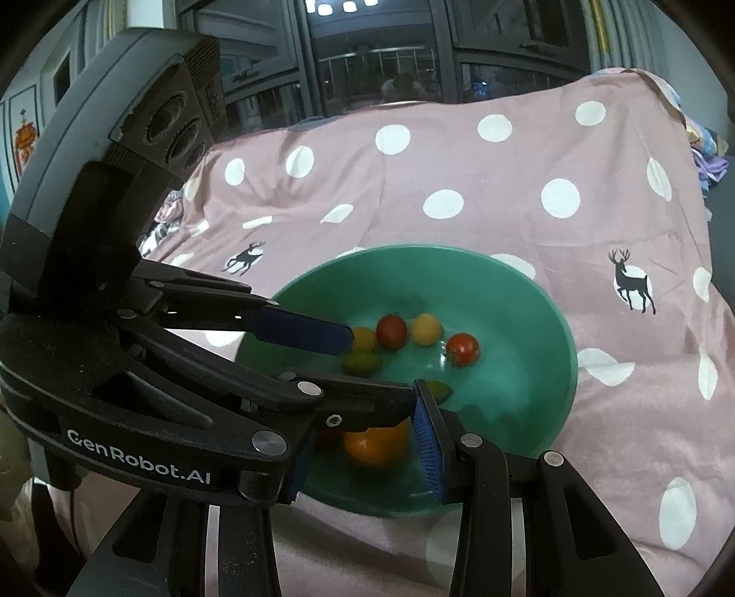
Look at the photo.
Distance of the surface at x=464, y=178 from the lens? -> 43.2 centimetres
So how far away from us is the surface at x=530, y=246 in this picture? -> 34.6 centimetres
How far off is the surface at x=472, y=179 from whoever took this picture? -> 42.4 centimetres
